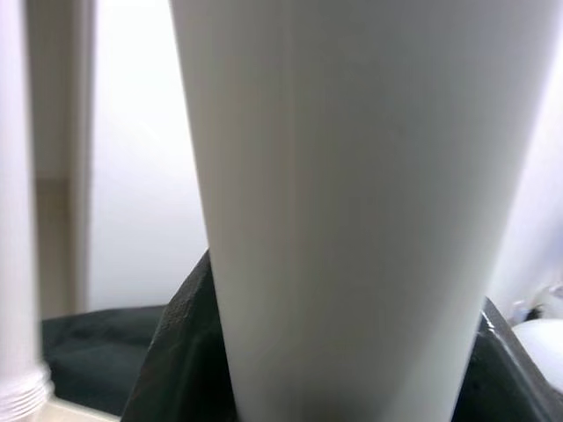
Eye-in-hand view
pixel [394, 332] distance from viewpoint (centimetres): 6.1
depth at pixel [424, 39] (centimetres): 4.8
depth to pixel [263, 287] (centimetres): 6.2
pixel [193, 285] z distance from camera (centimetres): 6.8
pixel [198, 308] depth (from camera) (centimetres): 6.4
